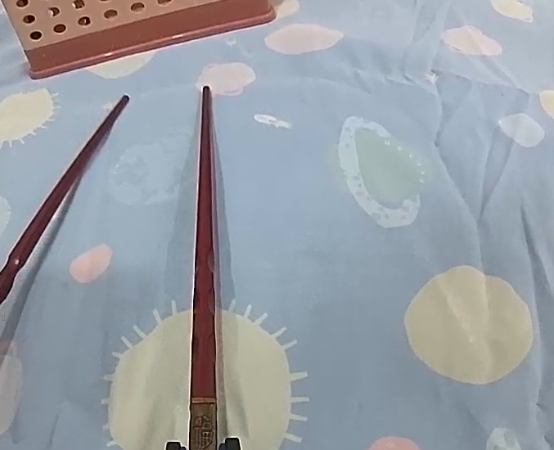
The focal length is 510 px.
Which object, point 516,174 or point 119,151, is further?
point 119,151

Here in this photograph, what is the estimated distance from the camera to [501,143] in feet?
0.742

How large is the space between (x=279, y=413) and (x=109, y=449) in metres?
0.054

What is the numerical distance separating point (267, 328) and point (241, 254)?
0.035m

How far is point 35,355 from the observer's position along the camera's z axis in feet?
0.539

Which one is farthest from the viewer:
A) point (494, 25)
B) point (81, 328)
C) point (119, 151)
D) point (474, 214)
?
point (494, 25)

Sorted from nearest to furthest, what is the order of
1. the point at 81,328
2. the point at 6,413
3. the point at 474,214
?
1. the point at 6,413
2. the point at 81,328
3. the point at 474,214

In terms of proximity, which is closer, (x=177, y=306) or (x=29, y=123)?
(x=177, y=306)

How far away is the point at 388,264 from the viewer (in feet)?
0.598

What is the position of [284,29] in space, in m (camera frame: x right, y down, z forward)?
(0.008, -0.133, 0.327)

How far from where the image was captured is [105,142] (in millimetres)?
255

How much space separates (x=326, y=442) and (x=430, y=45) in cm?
25.5

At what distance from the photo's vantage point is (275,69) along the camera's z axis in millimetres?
289

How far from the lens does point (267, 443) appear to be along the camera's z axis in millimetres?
138

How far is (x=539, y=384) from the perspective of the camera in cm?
14.3

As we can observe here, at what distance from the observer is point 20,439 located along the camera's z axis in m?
0.140

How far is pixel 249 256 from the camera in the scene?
190 mm

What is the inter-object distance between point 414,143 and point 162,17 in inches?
7.90

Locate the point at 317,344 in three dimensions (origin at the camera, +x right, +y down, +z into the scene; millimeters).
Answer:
(14, 38, 161)

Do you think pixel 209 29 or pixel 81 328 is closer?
pixel 81 328

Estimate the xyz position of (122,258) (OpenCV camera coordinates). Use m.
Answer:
(-0.061, 0.012, 0.194)

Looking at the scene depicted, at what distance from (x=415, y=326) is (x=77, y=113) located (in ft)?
0.744

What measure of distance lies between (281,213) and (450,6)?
0.817 ft
